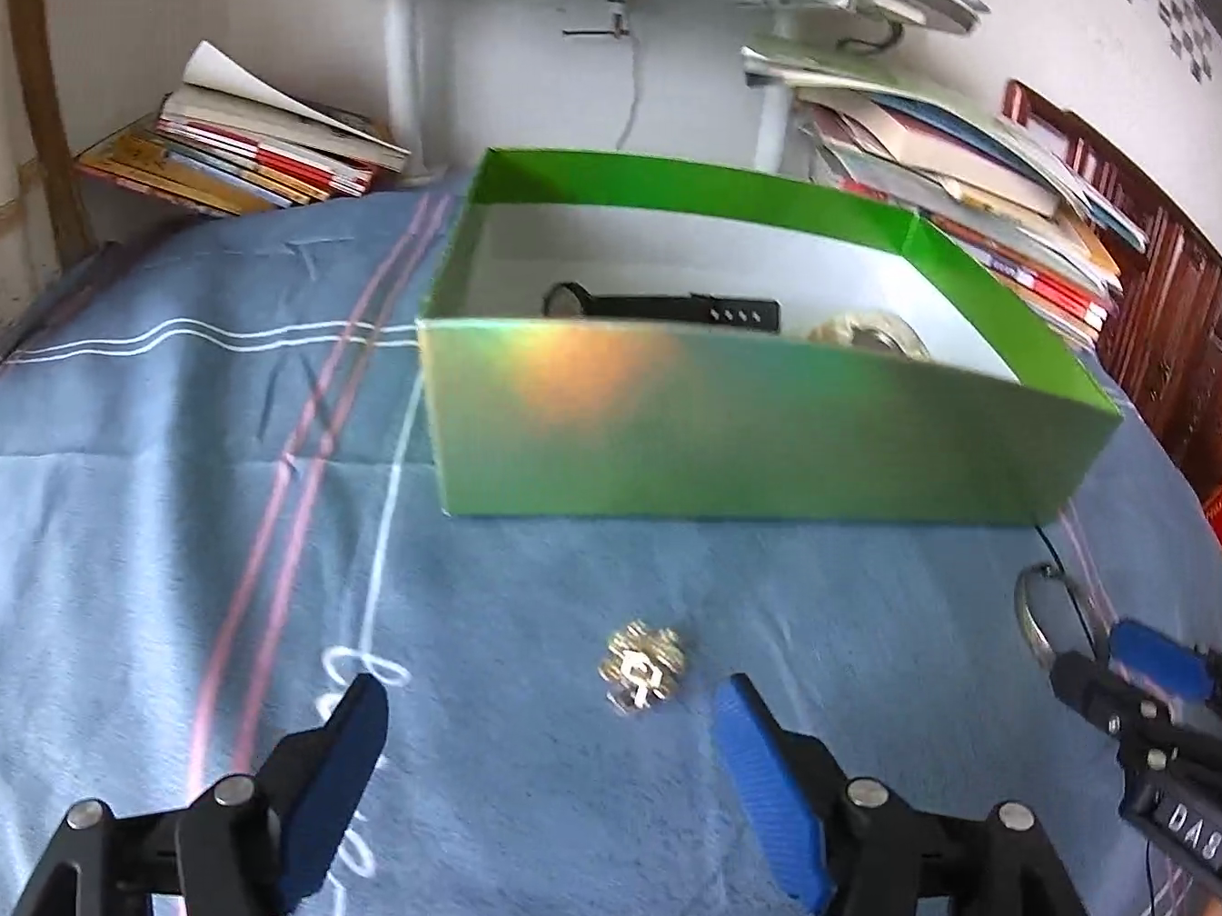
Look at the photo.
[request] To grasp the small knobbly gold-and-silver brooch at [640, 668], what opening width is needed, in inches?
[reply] I'd put it at 0.9 in.
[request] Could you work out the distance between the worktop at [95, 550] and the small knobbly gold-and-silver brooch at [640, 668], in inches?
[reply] Approximately 8.2 in.
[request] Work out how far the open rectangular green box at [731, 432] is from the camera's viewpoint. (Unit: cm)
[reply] Close to 15.1 cm.
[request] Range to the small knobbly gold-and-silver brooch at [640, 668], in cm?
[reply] Looks like 14.1 cm.
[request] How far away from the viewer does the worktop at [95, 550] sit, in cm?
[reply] Its depth is about 16.9 cm.
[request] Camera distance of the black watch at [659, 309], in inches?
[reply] Close to 9.2 in.
